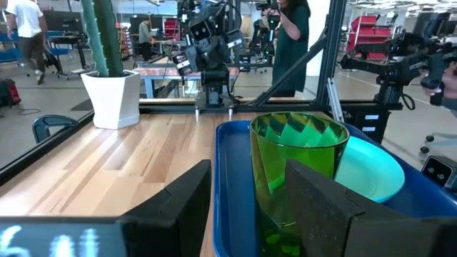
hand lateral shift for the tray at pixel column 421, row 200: 288 mm to the right.
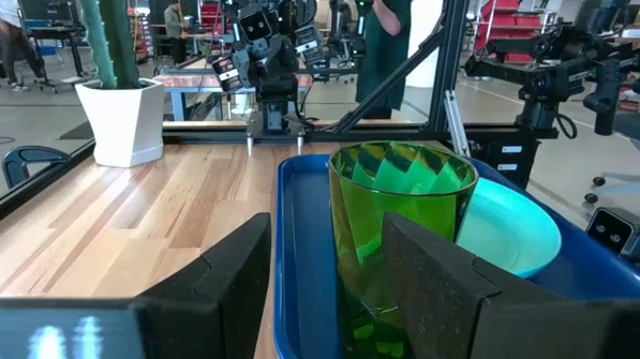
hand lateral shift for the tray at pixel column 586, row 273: 288 mm to the right.
